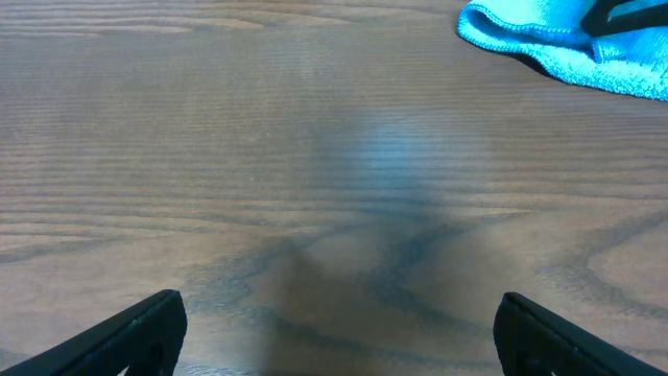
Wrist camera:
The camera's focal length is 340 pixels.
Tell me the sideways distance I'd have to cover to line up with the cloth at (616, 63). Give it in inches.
right 8.3 inches
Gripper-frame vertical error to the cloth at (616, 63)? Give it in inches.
up 1.8 inches
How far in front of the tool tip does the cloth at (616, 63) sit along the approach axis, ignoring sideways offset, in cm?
19.8 centimeters
